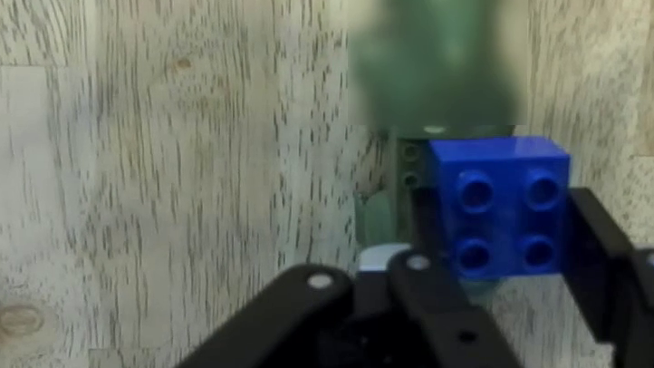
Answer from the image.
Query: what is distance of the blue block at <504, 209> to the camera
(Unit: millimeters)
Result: Along the camera's viewing axis, the blue block at <504, 209> is 156 mm out.
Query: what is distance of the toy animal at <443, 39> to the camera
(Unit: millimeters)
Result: Along the camera's viewing axis, the toy animal at <443, 39> is 165 mm out.
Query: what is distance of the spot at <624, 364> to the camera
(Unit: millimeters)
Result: Along the camera's viewing axis, the spot at <624, 364> is 127 mm out.
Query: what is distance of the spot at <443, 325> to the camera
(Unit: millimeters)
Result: Along the camera's viewing axis, the spot at <443, 325> is 99 mm out.
